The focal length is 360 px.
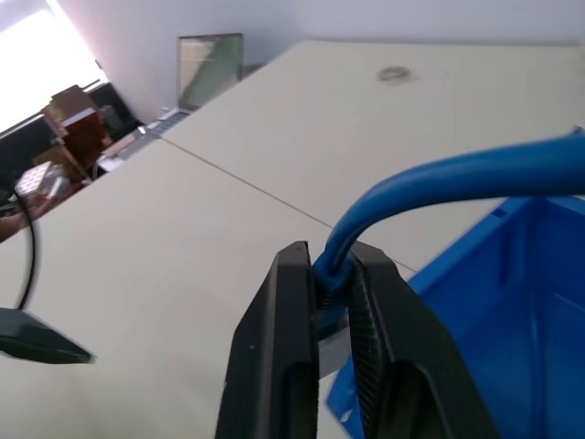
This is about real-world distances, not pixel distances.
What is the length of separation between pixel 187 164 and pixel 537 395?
1.764ft

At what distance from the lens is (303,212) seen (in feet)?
1.348

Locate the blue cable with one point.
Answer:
(440, 182)

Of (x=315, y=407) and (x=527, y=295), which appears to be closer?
(x=315, y=407)

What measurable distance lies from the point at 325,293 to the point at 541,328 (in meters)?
0.231

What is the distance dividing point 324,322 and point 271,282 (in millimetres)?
26

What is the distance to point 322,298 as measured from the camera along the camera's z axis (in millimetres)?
86

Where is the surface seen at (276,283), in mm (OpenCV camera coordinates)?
(-2, 13, 73)

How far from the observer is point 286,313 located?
0.216 feet

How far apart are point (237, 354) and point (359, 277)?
0.098ft

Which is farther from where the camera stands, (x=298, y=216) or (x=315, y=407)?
(x=298, y=216)

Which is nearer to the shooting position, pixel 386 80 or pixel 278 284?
pixel 278 284

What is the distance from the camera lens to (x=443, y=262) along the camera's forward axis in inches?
8.16

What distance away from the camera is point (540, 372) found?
225 mm

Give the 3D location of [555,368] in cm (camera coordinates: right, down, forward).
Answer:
(16.8, 9.3, 22.3)

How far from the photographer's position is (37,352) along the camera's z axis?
7.80 inches

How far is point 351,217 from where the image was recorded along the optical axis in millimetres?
66

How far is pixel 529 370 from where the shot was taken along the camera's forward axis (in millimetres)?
228
